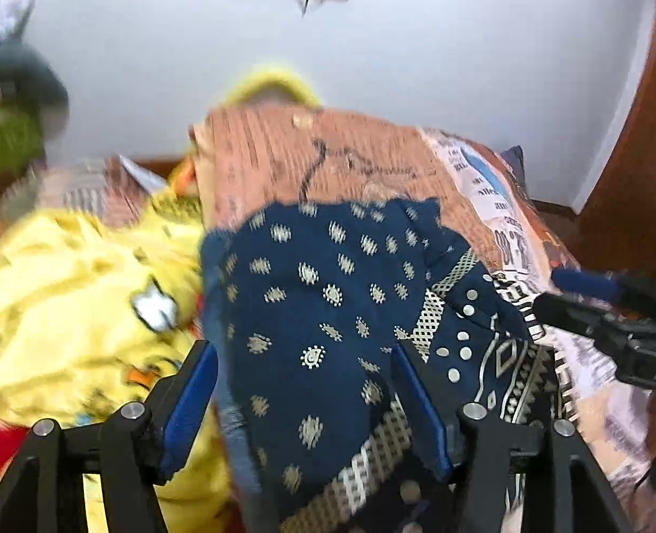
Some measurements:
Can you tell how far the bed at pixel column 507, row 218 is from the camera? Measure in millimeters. Depth: 476 millimeters.
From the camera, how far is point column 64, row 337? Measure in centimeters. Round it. Approximately 20 centimeters.
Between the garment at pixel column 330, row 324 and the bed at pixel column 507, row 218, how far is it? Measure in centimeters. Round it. Around 45 centimeters, point to point.
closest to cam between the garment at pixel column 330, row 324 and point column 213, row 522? Looks like the garment at pixel column 330, row 324.
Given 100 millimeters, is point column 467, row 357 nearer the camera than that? No.
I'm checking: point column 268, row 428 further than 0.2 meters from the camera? No.
